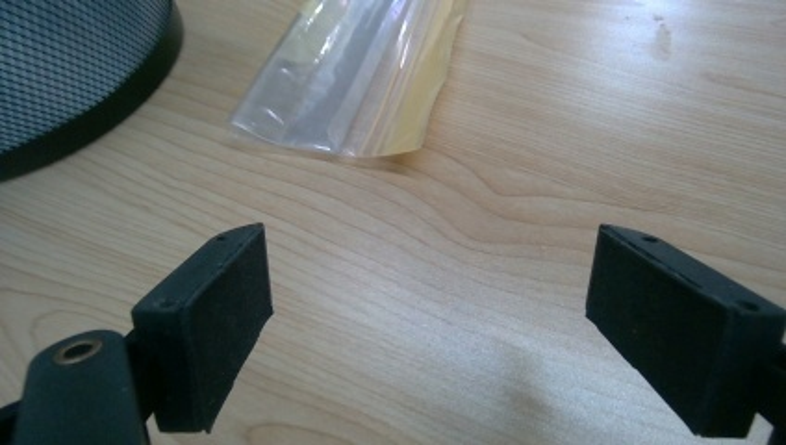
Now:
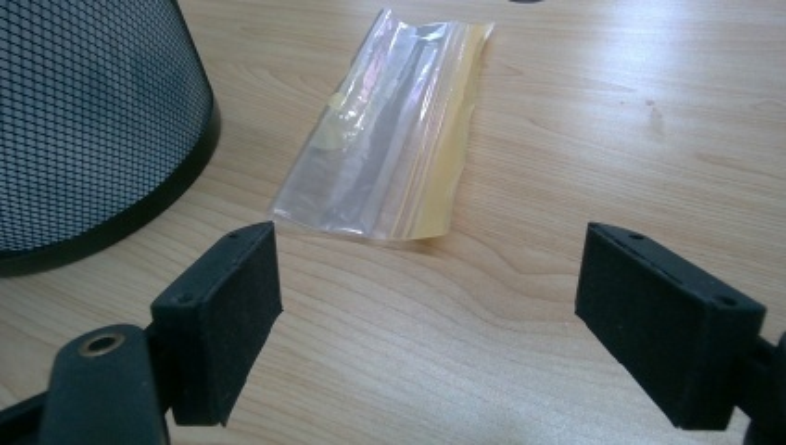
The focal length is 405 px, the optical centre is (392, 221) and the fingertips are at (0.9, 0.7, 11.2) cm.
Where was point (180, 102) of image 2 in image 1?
[133, 10]
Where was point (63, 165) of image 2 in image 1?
[0, 71]
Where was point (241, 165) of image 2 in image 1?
[204, 79]
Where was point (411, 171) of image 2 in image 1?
[388, 87]
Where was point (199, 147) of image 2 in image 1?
[155, 57]
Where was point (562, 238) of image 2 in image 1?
[546, 158]
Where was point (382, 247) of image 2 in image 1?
[351, 165]
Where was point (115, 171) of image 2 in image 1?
[56, 82]
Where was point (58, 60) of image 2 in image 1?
out of view
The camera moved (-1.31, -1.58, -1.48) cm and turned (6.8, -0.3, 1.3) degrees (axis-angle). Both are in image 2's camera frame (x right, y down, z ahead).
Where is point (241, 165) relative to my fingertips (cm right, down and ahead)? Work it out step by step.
Match in image 1: (204, 79)
Lens distortion: small
Corrected for the turn = (204, 79) rotated by (-6.8, 0.3, -1.3) degrees = (210, 135)
Disparity in x = 210 - 241 = -31 px
Pixels from centre = 210 - 392 = -182 px
Depth = (focal length * move right - pixels from centre * move ahead) / disparity = (405 * (-1.31) - (-182) * (-1.48)) / (-31) = (-530.55 - 269.36) / (-31) = -799.91 / (-31) = 25.8 cm
Right of the camera = (x - centre x) * depth / focal length = (241 - 392) * 25.8 / 405 = -9.6 cm
Down from the camera = (y - centre y) * depth / focal length = (165 - 221) * 25.8 / 405 = -3.6 cm
From the fingertips = (right, down, depth) - fingertips = (-9.6, -3.6, 25.8) - (0.9, 0.7, 11.2) = (-10.5, -4.3, 14.6) cm
Is that point where the fingertips would close? no
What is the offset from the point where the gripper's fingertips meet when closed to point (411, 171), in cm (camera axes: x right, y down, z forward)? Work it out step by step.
Match in image 1: (388, 87)
Lens distortion: small
Corrected for the turn = (388, 87) rotated by (-6.8, 0.3, -1.3) degrees = (388, 139)
Disparity in y = 139 - 171 = -32 px
Pixels from centre = 139 - 221 = -82 px
Depth = (focal length * move down - pixels from centre * move ahead) / disparity = (405 * (-1.58) - (-82) * (-1.48)) / (-32) = (-639.9 - 121.36) / (-32) = -761.26 / (-32) = 23.8 cm
Right of the camera = (x - centre x) * depth / focal length = (411 - 392) * 23.8 / 405 = 1.1 cm
Down from the camera = (y - centre y) * depth / focal length = (171 - 221) * 23.8 / 405 = -2.9 cm
From the fingertips = (right, down, depth) - fingertips = (1.1, -2.9, 23.8) - (0.9, 0.7, 11.2) = (0.2, -3.6, 12.6) cm
Is that point where the fingertips would close? no
